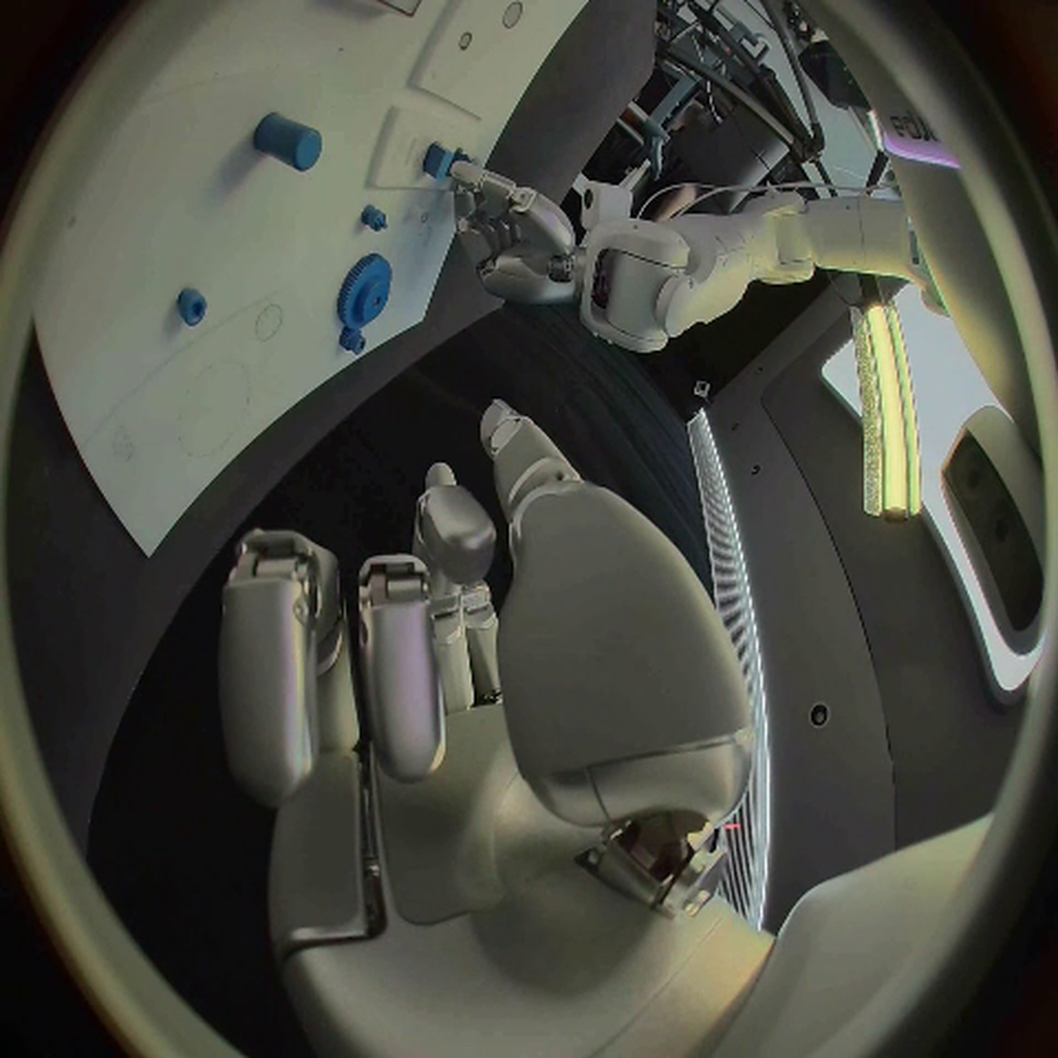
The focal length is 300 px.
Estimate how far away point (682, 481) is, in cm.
187.5
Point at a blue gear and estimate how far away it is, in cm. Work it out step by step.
Location: (364, 289)
Endpoints: (355, 330), (374, 253)
Span in pixels = √((374 − 355)² + (330 − 253)²) = 79 px
Real span ≈ 5.8 cm
Depth = focal length × real span ÷ span in pixels = 300 × 5.8 ÷ 79 = 22.0 cm
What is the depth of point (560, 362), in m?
1.445
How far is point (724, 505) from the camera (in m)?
1.726
